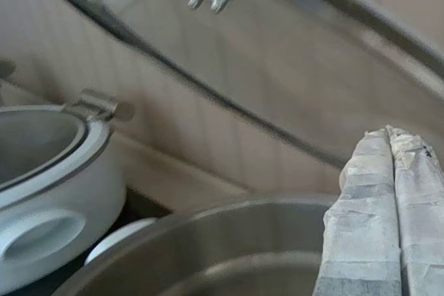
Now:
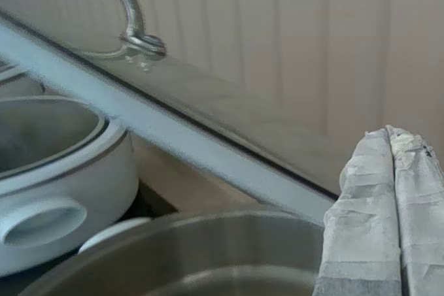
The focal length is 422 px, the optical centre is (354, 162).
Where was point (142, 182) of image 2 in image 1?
[128, 186]
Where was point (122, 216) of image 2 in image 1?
[116, 222]
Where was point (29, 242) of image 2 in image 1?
[29, 257]
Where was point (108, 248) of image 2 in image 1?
[124, 249]
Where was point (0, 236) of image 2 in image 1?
out of view
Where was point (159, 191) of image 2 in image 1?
[146, 193]
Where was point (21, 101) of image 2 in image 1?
out of view
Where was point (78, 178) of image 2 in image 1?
[69, 187]
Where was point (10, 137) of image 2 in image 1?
out of view
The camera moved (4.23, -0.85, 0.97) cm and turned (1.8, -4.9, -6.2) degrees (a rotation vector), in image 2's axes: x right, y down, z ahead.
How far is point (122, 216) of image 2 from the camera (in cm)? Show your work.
In image 1: (116, 222)
Lens distortion: small
Corrected for the turn = (116, 222) rotated by (-1.8, 4.9, 6.2) degrees = (155, 209)
Parallax in x = 155 - 122 = 33 px
Pixels from centre = 155 - 354 = -199 px
Depth = (focal length × move right - pixels from centre × move ahead) / parallax = (422 × 4.23 - (-199) × 0.97) / 33 = (1785.06 - (-193.03)) / 33 = 1978.09 / 33 = 59.9 cm
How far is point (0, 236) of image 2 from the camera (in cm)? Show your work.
In image 1: out of view, so can't triangulate
Depth ≈ 43.7 cm
